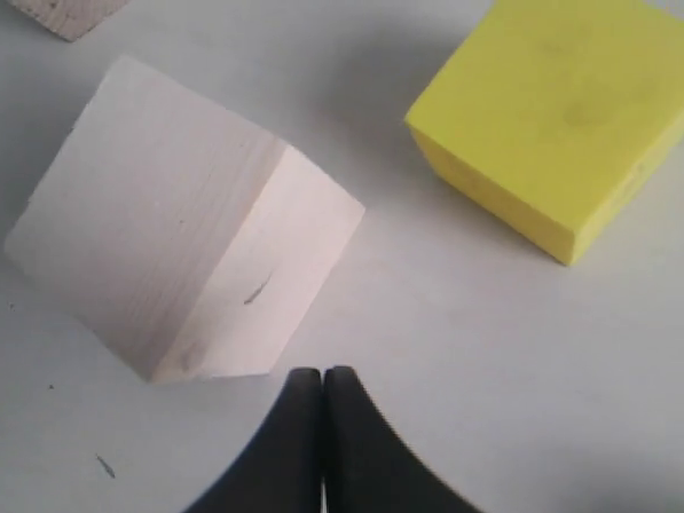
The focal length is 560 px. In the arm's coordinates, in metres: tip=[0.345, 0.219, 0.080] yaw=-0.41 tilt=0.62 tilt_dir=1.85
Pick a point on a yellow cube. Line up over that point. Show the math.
Yellow cube: at (552, 113)
Going straight down, the gripper lands at: (424, 369)
Offset right in the image ≈ 0.046 m
Offset up in the image ≈ 0.075 m
Image right, in the arm's axes = (cos(yaw), sin(yaw)) = (cos(-0.41), sin(-0.41)) = (0.917, -0.399)
Image up, in the arm's axes = (-sin(yaw), cos(yaw)) = (0.399, 0.917)
Move = offset right × image right + offset up × image up = 0.046 × (0.917, -0.399) + 0.075 × (0.399, 0.917) = (0.072, 0.050) m
Goal = tip + move = (0.345, 0.219) + (0.072, 0.050) = (0.417, 0.269) m
Distance to move = √(0.072² + 0.050²) = 0.088 m
Lined up before the move (within 0.02 m)? 0.088 ≥ 0.02, so no
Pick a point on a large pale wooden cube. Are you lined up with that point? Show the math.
Large pale wooden cube: at (186, 231)
Going straight down, the gripper lands at: (424, 369)
Offset right in the image ≈ -0.056 m
Offset up in the image ≈ 0.044 m
Image right, in the arm's axes = (cos(yaw), sin(yaw)) = (cos(-0.41), sin(-0.41)) = (0.917, -0.399)
Image up, in the arm's axes = (-sin(yaw), cos(yaw)) = (0.399, 0.917)
Move = offset right × image right + offset up × image up = -0.056 × (0.917, -0.399) + 0.044 × (0.399, 0.917) = (-0.034, 0.063) m
Goal = tip + move = (0.345, 0.219) + (-0.034, 0.063) = (0.311, 0.282) m
Distance to move = √((-0.034)² + 0.063²) = 0.072 m
Lined up (within 0.02 m)? 0.072 ≥ 0.02, so no
